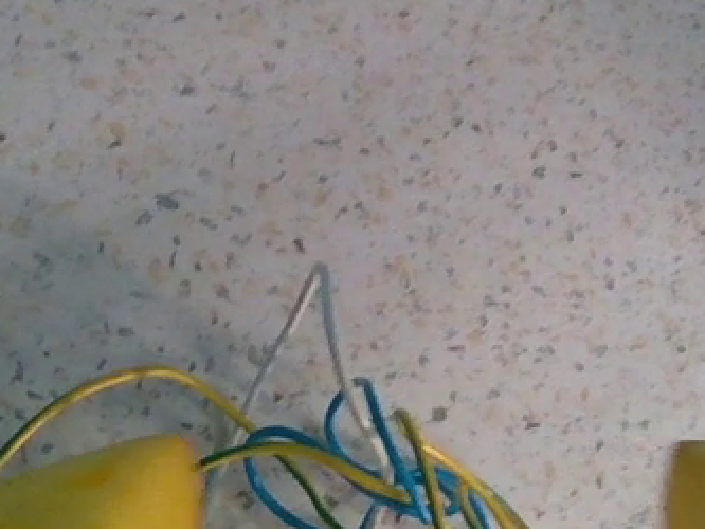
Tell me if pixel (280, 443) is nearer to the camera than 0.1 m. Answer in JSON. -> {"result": false}
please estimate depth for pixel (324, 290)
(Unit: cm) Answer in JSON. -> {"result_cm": 18.1}
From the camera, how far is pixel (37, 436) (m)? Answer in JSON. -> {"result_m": 0.153}
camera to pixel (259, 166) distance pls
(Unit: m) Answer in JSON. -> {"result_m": 0.182}
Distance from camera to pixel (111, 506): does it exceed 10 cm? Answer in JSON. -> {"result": false}
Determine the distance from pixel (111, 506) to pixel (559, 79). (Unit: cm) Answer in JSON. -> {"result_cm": 18.4}
